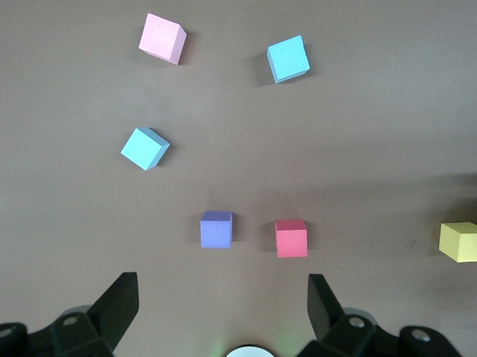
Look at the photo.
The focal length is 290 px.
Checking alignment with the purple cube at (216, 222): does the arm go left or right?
left

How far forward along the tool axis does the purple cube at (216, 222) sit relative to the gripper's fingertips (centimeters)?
41.8

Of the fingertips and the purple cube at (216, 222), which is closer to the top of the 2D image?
the purple cube at (216, 222)

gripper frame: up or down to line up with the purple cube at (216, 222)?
down

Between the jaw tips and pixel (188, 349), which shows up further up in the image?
the jaw tips

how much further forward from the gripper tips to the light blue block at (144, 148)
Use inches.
15.9

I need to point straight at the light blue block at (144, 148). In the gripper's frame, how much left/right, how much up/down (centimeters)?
17.6 to the left, then 9.2 up

